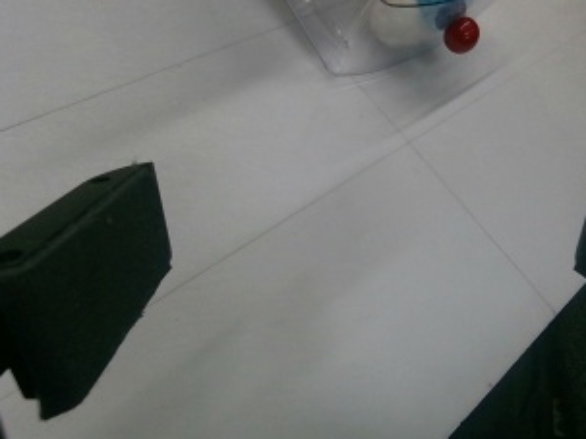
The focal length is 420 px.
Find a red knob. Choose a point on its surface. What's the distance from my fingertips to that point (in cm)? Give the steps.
Where the fingertips would meet: pixel (363, 200), depth ≈ 10.8 cm
Red knob: pixel (463, 33), depth ≈ 20.3 cm
Forward = object depth − fingertip depth = 20.3 − 10.8 = 9.5 cm
Right of the fingertips ≈ 5.3 cm
Down from the fingertips ≈ -8.5 cm
Total distance = √(forward² + right² + down²) = √(9.5² + 5.3² + (-8.5)²) = 13.8 cm
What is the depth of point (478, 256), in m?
0.20
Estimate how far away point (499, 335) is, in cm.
18.3
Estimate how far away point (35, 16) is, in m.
0.19
